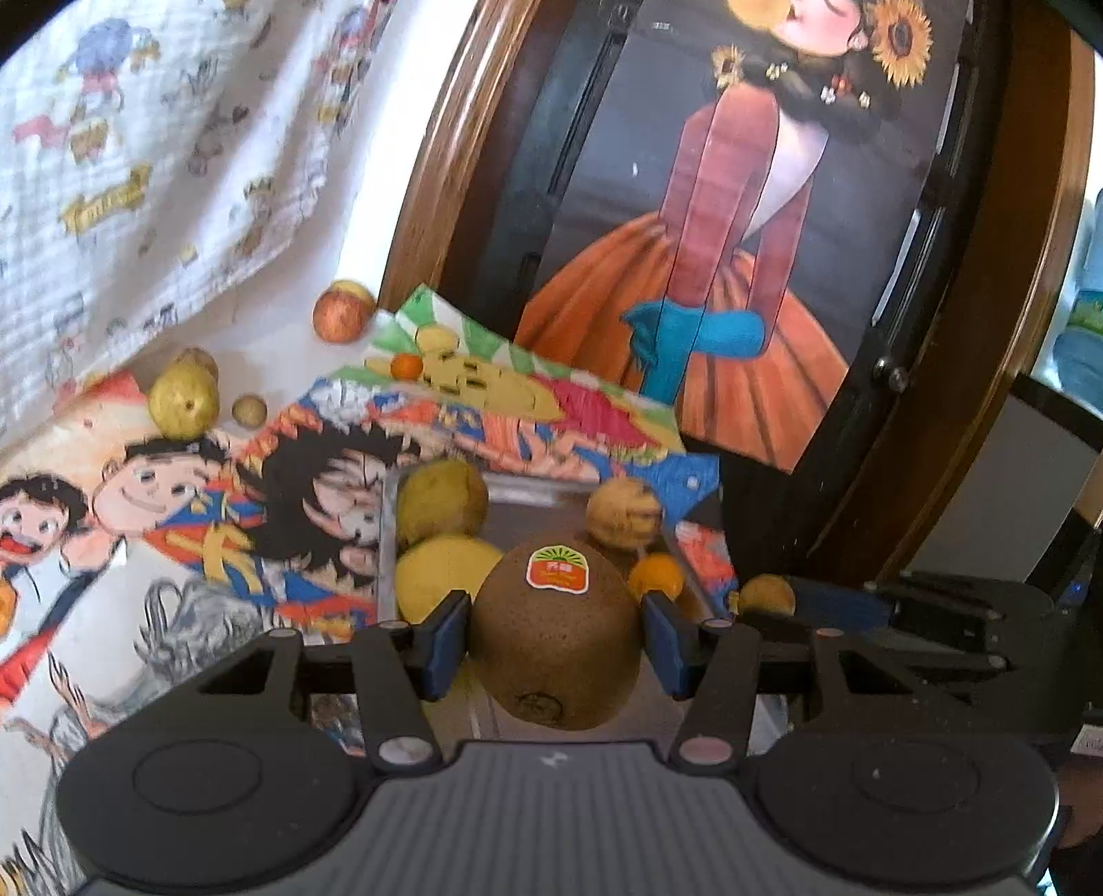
Would it be false to say the kiwi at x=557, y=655 is to the left of the small round yellow-brown fruit at x=185, y=390 from the camera's view? Yes.
To protect a centred gripper from the small round yellow-brown fruit at x=185, y=390, on which side should a bumper pad go, left or right? Left.
In a depth map from this camera where larger values mean farther, would the kiwi have a smaller value than the small round yellow-brown fruit at x=185, y=390? Yes.
At a constant speed, which of the kiwi or the small round yellow-brown fruit at x=185, y=390 would the camera reach sooner if heading straight for it? The kiwi.
Going from the bottom of the image toward the top, which do you get to later: the kiwi or the small round yellow-brown fruit at x=185, y=390? The small round yellow-brown fruit.
